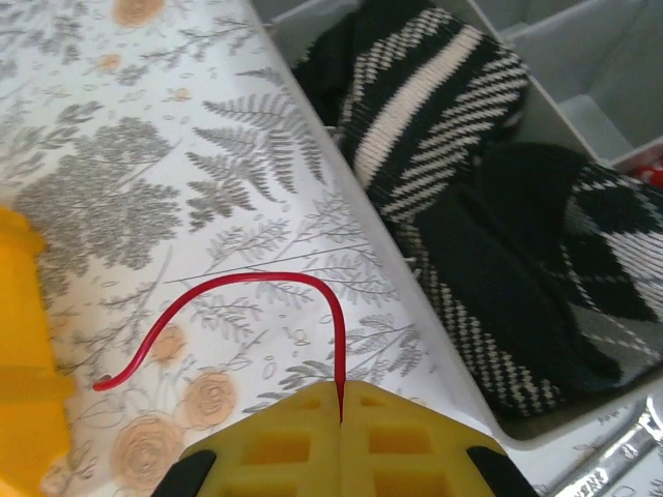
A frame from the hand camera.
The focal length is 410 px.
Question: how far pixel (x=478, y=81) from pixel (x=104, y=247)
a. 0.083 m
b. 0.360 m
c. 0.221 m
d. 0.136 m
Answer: c

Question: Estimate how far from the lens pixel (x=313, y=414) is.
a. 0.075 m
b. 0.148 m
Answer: a

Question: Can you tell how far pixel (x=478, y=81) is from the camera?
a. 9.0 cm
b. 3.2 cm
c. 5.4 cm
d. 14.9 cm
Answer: d

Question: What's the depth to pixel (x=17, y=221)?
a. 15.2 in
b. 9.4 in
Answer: b

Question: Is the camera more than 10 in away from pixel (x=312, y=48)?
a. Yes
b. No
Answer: b

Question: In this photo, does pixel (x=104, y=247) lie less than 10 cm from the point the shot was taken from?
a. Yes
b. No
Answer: b

